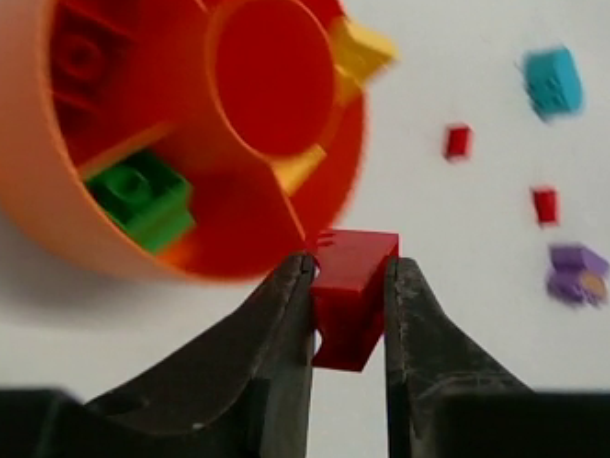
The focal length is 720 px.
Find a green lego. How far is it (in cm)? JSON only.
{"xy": [140, 192], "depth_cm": 25.8}
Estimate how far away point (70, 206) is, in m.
0.236
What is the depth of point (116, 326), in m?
0.330
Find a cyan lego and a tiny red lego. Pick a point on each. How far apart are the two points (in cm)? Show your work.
Cyan lego: at (552, 76), depth ≈ 62.9 cm
Tiny red lego: at (351, 256), depth ≈ 13.7 cm
Gap across the image ≈ 19.2 cm
Depth gap = 62.9 - 13.7 = 49.2 cm
Total distance = √(gap across the image² + depth gap²) = √(19.2² + 49.2²) = 52.8 cm
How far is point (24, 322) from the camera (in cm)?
29.8
